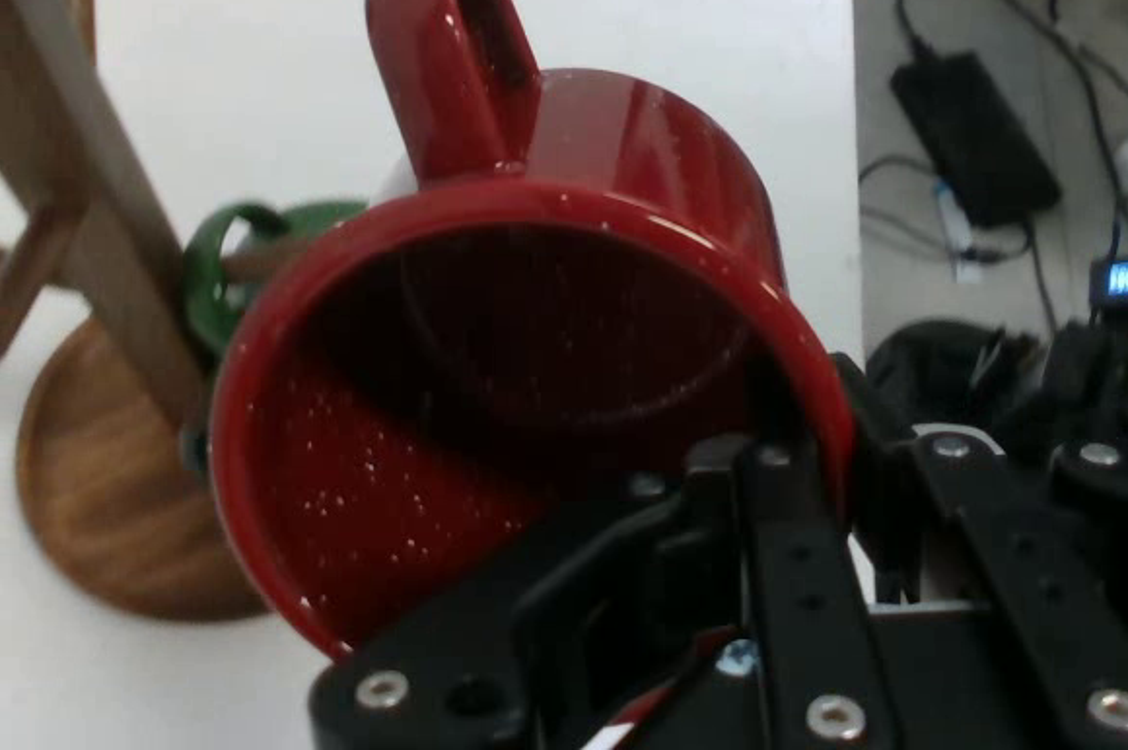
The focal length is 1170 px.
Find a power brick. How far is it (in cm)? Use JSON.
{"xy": [979, 136], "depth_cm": 115.8}
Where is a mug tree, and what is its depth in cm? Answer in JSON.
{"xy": [84, 189], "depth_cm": 26.7}
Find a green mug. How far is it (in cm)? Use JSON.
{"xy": [205, 280], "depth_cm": 32.0}
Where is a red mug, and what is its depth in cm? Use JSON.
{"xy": [539, 381], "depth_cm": 23.3}
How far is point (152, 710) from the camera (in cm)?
40.0
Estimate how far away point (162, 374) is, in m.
0.351
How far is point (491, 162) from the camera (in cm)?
16.2
